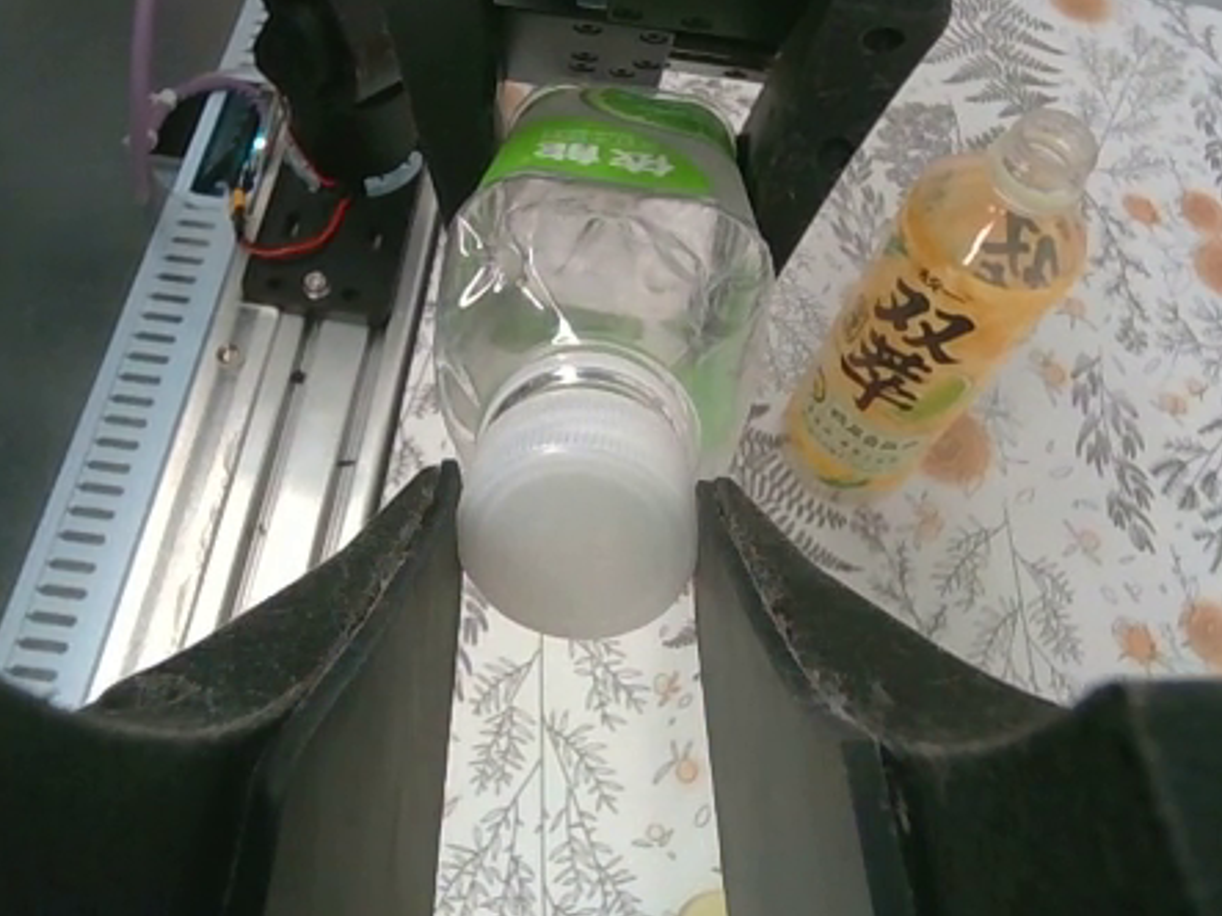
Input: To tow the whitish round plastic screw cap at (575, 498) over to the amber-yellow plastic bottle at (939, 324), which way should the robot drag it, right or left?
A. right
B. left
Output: A
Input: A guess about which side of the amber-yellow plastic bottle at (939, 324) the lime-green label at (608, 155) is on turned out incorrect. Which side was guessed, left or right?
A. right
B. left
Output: A
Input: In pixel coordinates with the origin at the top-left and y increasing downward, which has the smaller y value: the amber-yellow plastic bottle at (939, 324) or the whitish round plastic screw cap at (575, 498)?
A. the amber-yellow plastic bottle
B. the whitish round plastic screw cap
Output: A
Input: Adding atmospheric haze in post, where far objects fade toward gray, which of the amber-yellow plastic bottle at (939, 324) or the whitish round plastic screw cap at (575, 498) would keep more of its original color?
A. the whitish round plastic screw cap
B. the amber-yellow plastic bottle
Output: A
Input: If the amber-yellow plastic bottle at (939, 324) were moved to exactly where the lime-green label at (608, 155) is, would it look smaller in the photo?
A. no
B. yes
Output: A
